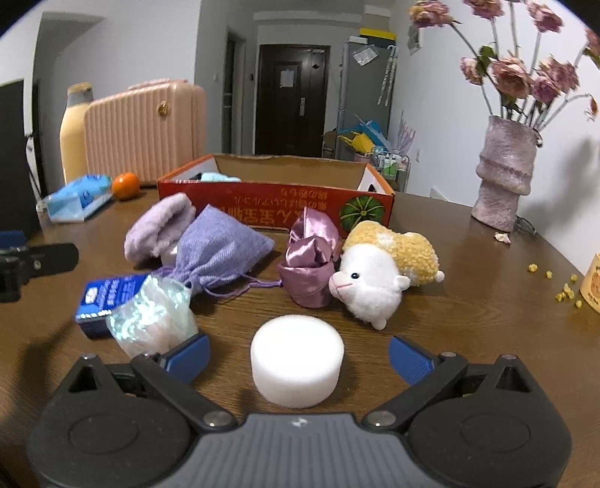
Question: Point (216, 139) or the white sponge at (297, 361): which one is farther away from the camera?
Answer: Point (216, 139) is farther.

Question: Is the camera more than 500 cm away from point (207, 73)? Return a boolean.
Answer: false

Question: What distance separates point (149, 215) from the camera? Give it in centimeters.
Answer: That's 28.0 cm.

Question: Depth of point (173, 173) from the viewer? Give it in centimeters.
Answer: It's roughly 38.3 cm from the lens.

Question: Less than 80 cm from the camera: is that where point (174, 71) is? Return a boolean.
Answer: false

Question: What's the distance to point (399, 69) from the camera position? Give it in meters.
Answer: 2.115 m from the camera.

